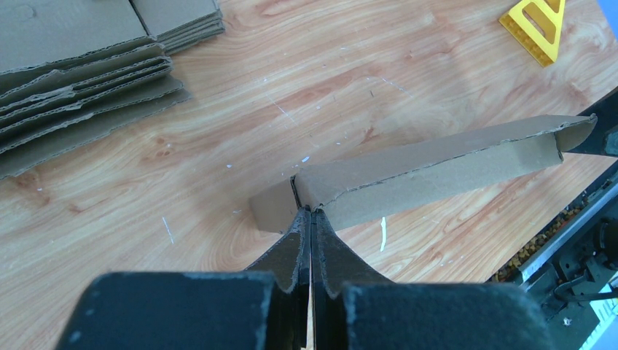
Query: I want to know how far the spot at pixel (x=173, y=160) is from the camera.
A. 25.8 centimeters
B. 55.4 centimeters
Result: A
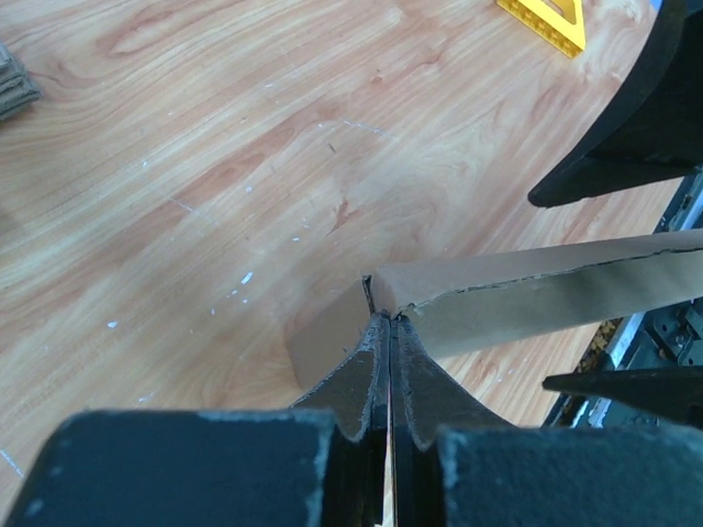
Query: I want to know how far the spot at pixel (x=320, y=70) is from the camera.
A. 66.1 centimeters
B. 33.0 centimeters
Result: B
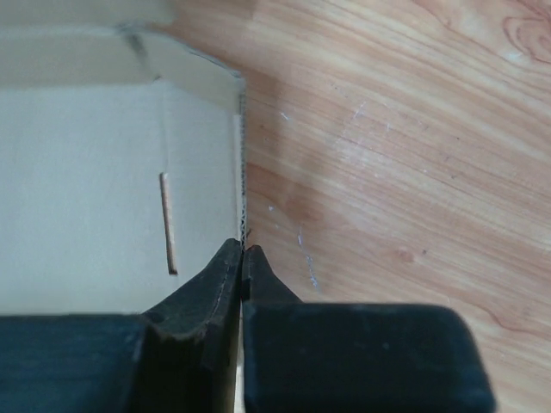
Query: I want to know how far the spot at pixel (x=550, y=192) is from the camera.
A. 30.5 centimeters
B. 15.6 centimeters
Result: B
